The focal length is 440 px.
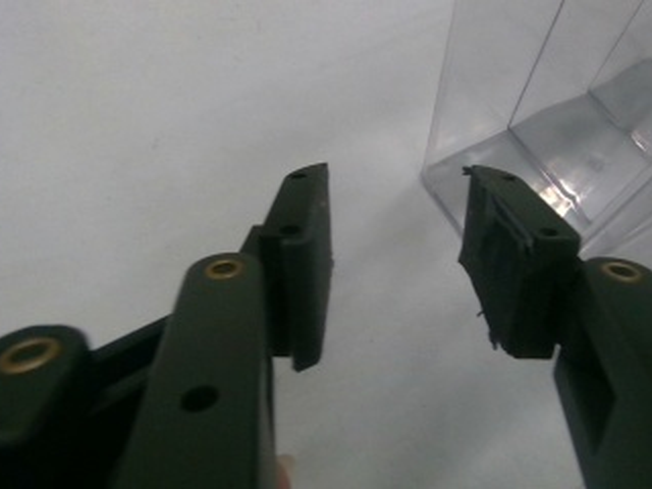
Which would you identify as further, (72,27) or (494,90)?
(72,27)

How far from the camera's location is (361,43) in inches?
7.48

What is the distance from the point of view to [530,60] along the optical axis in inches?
7.08

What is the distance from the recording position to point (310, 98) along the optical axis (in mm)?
177

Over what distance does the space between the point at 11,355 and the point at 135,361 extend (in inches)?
0.66

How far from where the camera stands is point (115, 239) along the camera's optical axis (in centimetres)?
15.4

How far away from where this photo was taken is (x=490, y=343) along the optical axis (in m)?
0.131

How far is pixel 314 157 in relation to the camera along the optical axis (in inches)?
6.50

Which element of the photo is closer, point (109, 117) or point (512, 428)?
point (512, 428)

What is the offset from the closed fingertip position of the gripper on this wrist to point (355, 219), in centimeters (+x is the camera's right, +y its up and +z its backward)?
(-0.5, 0.4, -4.6)

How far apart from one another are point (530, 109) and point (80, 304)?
6.94 inches

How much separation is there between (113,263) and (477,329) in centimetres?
11.9

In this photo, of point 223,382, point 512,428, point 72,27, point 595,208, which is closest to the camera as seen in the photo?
point 223,382

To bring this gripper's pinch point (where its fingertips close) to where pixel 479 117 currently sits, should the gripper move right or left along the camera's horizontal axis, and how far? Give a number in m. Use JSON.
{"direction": "right", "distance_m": 0.045}

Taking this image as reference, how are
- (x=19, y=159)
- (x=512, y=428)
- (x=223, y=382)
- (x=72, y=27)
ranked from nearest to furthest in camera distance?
(x=223, y=382) < (x=512, y=428) < (x=19, y=159) < (x=72, y=27)

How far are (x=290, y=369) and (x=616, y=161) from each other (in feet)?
0.461

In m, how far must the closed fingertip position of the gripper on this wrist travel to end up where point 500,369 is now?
0.060

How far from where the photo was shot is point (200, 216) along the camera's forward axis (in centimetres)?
15.7

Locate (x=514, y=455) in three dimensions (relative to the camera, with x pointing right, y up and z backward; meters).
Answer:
(0.052, -0.059, -0.118)

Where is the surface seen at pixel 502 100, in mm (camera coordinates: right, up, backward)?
(71, 58, -172)

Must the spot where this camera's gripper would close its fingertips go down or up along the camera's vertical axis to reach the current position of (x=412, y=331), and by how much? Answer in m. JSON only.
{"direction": "down", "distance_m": 0.031}

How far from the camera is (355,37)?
0.629ft

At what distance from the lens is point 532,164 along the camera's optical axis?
0.160m

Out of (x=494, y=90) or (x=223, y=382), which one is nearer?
(x=223, y=382)

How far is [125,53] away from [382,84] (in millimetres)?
108

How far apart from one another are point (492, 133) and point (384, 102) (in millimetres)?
44

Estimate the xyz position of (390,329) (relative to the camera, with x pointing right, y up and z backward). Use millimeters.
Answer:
(20, -26, -135)
